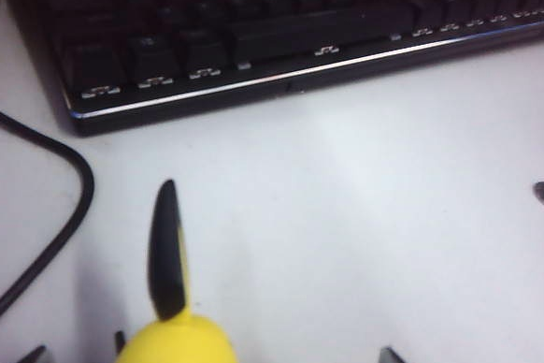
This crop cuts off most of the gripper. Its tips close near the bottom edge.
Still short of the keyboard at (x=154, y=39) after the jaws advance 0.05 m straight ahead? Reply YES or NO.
YES.

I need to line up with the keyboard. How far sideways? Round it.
Just about 0.03 m to the left.

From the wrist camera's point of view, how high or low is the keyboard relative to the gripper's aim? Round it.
Looks like 0.05 m up.

